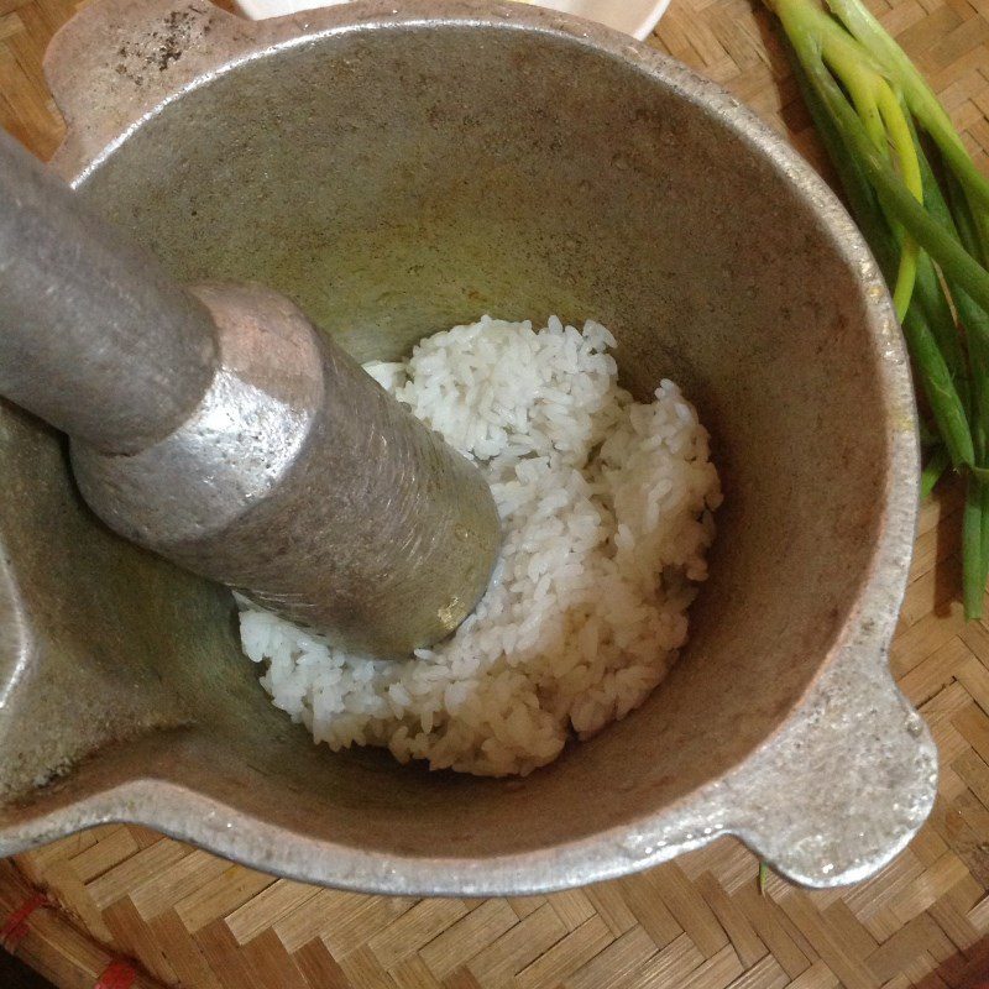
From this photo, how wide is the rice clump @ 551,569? Measured across, the rice clump @ 551,569 comes to 0.093 m.
